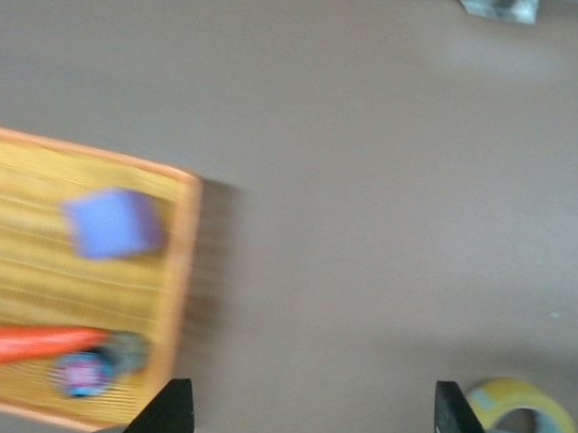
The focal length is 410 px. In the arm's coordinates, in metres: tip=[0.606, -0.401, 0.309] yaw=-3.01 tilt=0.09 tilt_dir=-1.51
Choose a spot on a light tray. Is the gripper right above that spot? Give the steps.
Light tray: at (76, 293)
Going straight down, the gripper lands at: (330, 304)
Offset right in the image ≈ -0.293 m
Offset up in the image ≈ 0.019 m
Image right, in the arm's axes = (cos(yaw), sin(yaw)) = (cos(-3.01), sin(-3.01)) = (-0.991, -0.131)
Image up, in the arm's axes = (-sin(yaw), cos(yaw)) = (0.131, -0.991)
Move = offset right · image right + offset up · image up = -0.293 · (-0.991, -0.131) + 0.019 · (0.131, -0.991) = (0.293, 0.020) m
New position = tip + move = (0.606, -0.401) + (0.293, 0.020) = (0.899, -0.381) m
Distance to move = √(0.293² + 0.020²) = 0.294 m
Lined up (within 0.02 m)? 0.294 ≥ 0.02, so no
